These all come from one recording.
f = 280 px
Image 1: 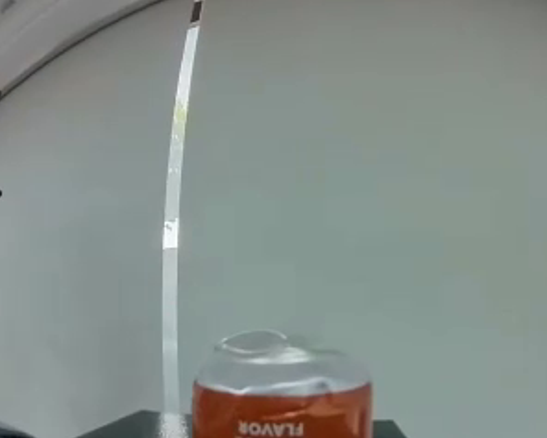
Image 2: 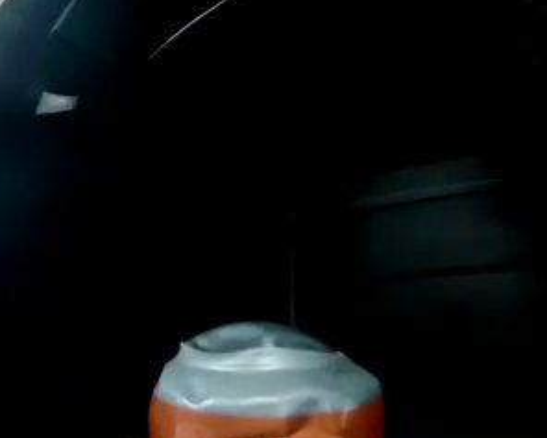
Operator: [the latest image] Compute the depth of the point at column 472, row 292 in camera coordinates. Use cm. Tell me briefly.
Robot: Depth: 22 centimeters.
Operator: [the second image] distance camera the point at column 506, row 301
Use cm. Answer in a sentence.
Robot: I'd estimate 20 centimeters.
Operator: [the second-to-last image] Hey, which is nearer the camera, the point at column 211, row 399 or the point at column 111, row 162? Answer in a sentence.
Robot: The closer one is the point at column 211, row 399.
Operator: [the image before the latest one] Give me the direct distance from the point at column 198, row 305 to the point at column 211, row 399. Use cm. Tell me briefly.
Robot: Straight line: 59 centimeters.
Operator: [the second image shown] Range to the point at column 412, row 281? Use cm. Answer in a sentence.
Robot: The camera is 25 centimeters from the point at column 412, row 281.
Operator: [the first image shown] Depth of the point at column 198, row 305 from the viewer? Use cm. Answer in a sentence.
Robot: Its depth is about 61 centimeters.
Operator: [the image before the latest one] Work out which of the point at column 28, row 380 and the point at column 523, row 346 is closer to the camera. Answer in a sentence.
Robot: The point at column 523, row 346 is closer to the camera.
